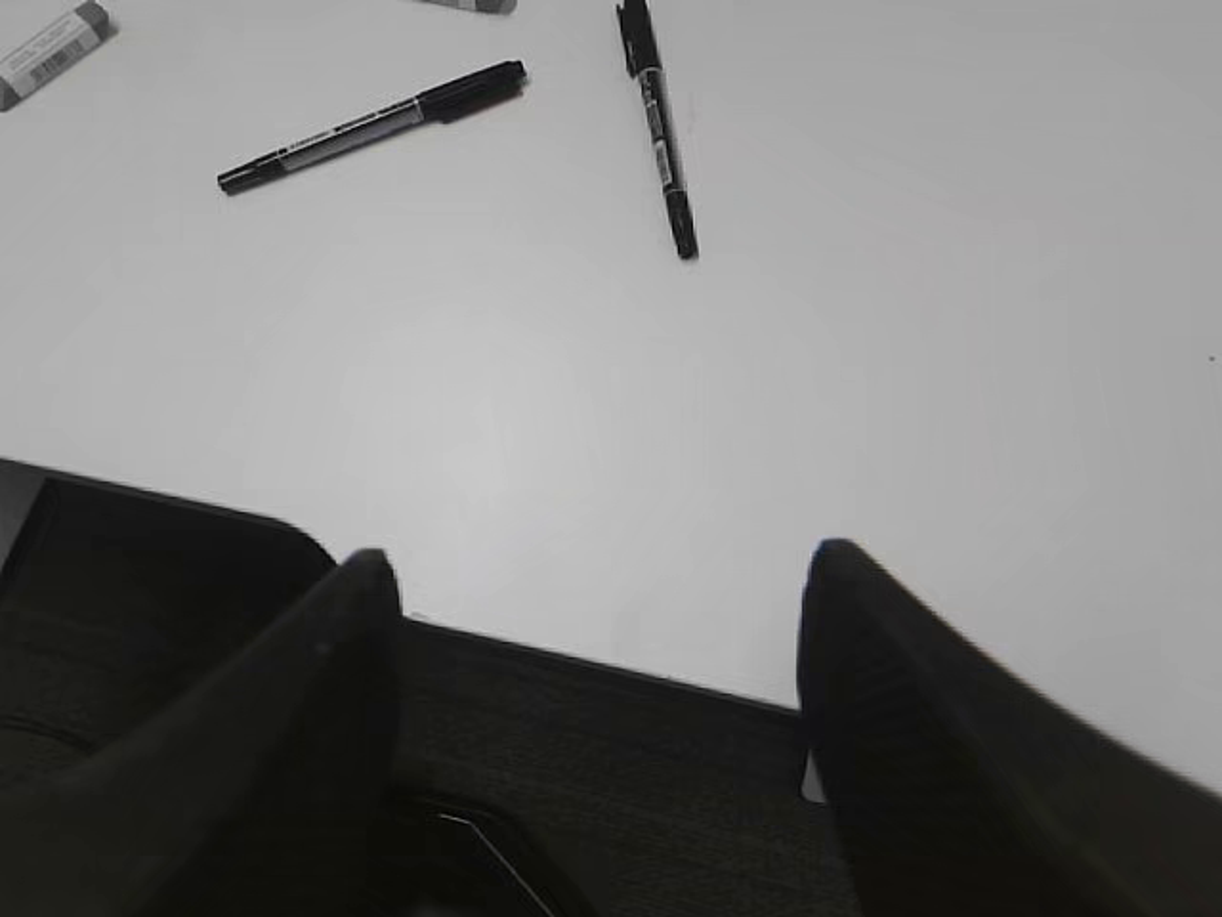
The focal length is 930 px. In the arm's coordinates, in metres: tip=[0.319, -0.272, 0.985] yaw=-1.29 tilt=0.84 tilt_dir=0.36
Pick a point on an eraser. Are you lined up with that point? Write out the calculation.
Eraser: at (54, 54)
Going straight down, the gripper lands at: (674, 800)
Error right in the picture: about -0.257 m
Error up in the picture: about 0.299 m
Picture right, in the arm's axes = (cos(yaw), sin(yaw)) = (cos(-1.29), sin(-1.29)) = (0.277, -0.961)
Picture up, in the arm's axes = (-sin(yaw), cos(yaw)) = (0.961, 0.277)
Move = error right * picture right + error up * picture up = -0.257 * (0.277, -0.961) + 0.299 * (0.961, 0.277) = (0.216, 0.330) m
New position = tip + move = (0.319, -0.272) + (0.216, 0.330) = (0.535, 0.058) m
Distance to move = sqrt(0.216^2 + 0.330^2) = 0.394 m
Lined up (within 0.02 m)? 0.394 >= 0.02, so no
